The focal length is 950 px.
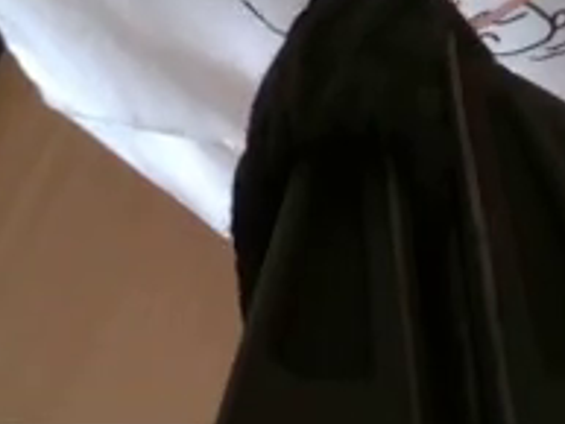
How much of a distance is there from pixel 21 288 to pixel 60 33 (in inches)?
50.53

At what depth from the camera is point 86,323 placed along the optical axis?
1.691 m

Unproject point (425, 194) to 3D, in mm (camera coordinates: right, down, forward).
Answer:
(17, -2, 111)

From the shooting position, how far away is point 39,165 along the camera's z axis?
1882 millimetres

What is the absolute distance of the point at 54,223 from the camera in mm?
1809

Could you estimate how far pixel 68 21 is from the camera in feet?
1.863

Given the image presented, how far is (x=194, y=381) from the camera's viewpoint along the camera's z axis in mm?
1555

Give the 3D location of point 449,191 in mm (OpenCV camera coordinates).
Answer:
(20, -2, 111)

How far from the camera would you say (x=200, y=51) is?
2.120 feet

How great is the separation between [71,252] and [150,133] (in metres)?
1.152

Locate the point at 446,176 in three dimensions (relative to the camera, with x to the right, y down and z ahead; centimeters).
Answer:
(1.9, -0.4, 11.1)

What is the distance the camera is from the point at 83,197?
1.799 metres

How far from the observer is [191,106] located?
654mm

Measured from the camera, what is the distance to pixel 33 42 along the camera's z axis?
1.875 feet
